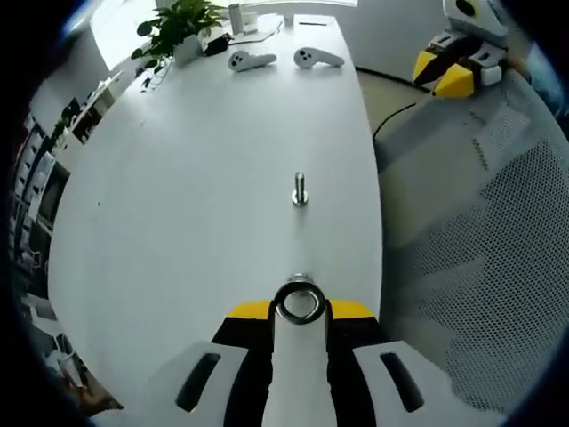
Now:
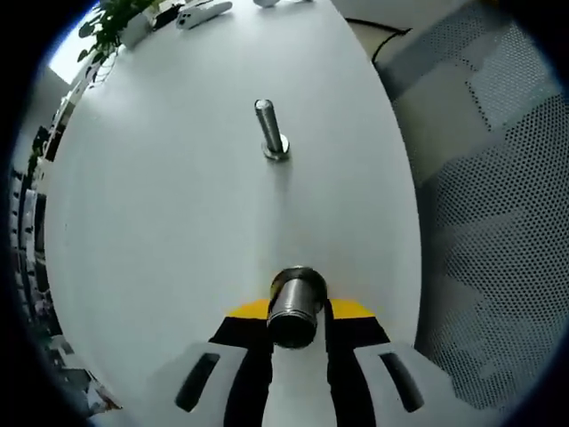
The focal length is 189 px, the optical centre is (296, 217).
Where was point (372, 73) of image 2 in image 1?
[372, 149]
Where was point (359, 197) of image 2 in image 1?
[345, 235]
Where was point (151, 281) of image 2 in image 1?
[191, 268]
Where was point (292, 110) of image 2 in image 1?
[312, 174]
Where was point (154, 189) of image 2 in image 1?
[208, 205]
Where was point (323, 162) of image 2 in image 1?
[326, 211]
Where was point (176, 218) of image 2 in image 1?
[224, 228]
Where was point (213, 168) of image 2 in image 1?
[257, 202]
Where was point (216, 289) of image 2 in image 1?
[245, 279]
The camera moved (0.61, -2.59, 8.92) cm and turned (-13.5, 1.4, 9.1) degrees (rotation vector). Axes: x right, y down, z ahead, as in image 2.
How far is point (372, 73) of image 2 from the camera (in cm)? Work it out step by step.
Match in image 1: (372, 149)
Lens distortion: too large to triangulate
Estimated depth ≈ 15.5 cm
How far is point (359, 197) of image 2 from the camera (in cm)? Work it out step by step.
Match in image 1: (345, 235)
Lens distortion: small
With the camera's turn undone = (345, 235) rotated by (13.5, -1.4, -9.1) degrees = (339, 183)
Parallax in x = 339 - 359 = -20 px
Pixels from centre = 339 - 296 = 43 px
Depth = (focal length × move right - pixels from centre × move ahead) / parallax = (189 × 0.61 - 43 × 8.92) / (-20) = (115.29 - 383.56) / (-20) = -268.27 / (-20) = 13.4 cm
